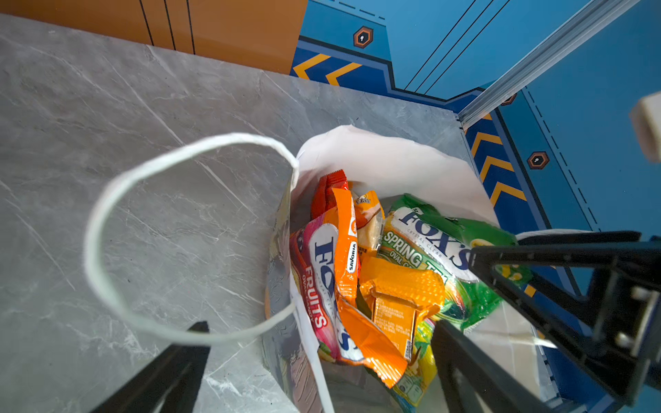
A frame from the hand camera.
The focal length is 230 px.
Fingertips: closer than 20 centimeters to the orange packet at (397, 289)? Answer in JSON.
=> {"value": true}
